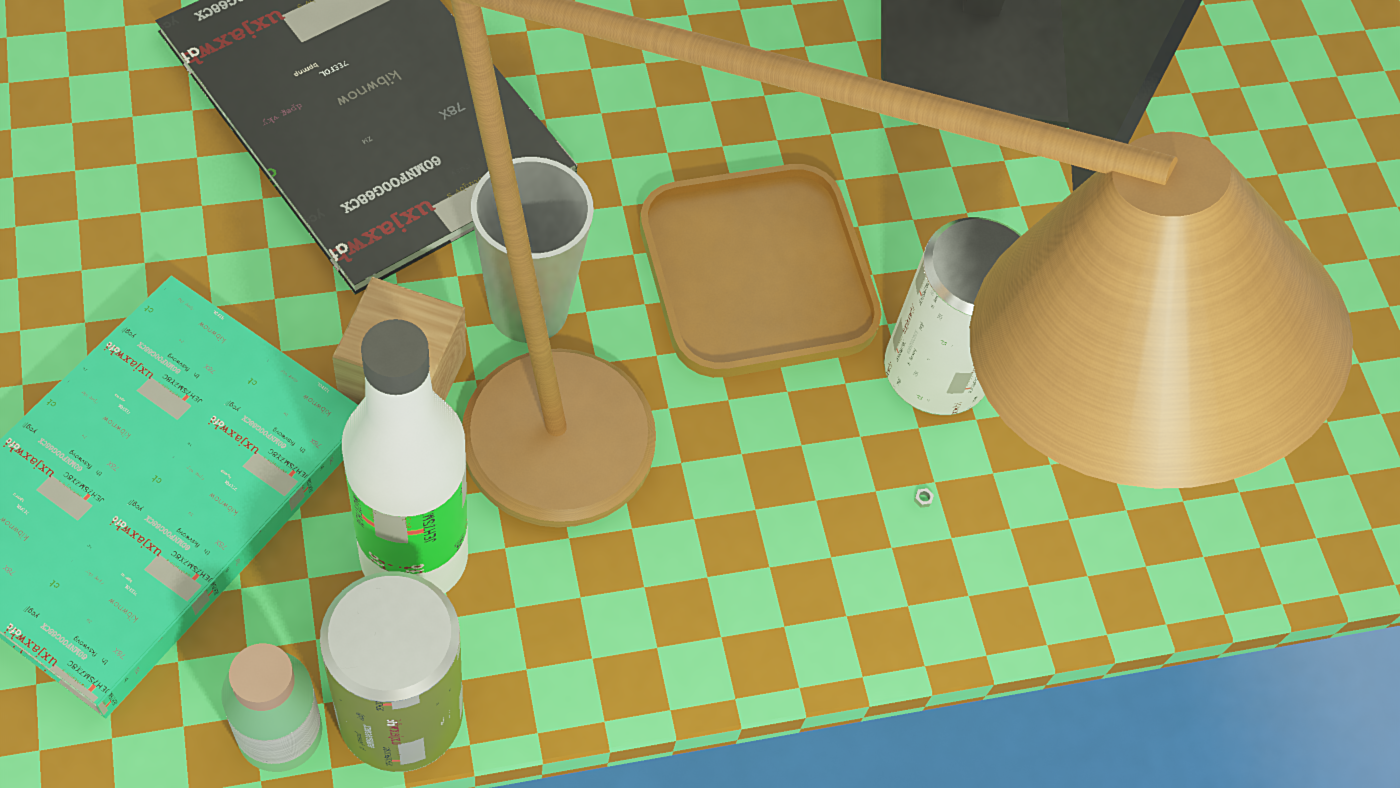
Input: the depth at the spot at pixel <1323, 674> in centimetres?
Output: approx. 172 cm
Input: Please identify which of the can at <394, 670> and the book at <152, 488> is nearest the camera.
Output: the can
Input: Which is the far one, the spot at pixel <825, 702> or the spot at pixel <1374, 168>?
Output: the spot at pixel <1374, 168>
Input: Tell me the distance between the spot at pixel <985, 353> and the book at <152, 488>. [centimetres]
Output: approx. 51 cm
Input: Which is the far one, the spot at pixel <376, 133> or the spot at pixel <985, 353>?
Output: the spot at pixel <376, 133>
